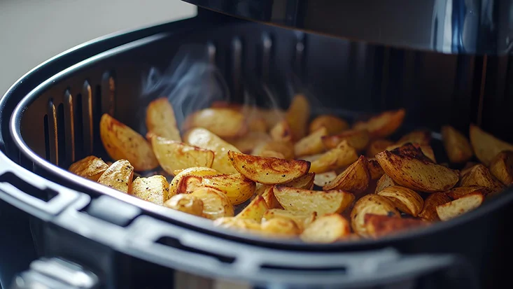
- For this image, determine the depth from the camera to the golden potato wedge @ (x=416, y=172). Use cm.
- Approximately 60.2 centimetres.
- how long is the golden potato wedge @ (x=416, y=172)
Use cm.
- Approximately 5.5 centimetres.
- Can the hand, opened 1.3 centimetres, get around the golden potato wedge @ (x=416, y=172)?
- No.
